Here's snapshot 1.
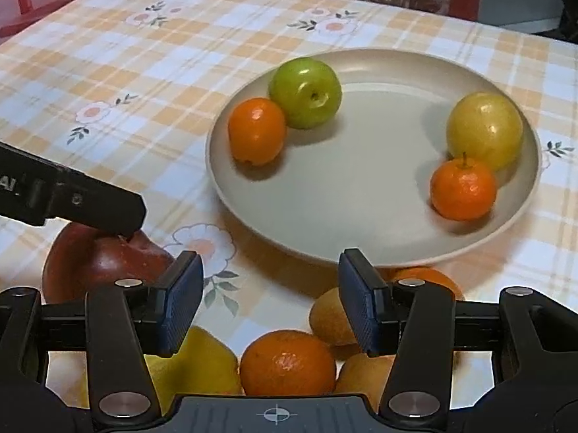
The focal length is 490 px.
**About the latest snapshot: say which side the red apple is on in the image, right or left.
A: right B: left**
B

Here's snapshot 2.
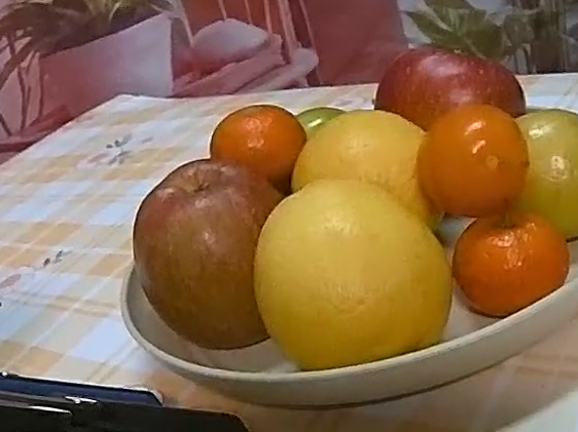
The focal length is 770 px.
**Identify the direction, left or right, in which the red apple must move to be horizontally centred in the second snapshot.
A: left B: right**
B

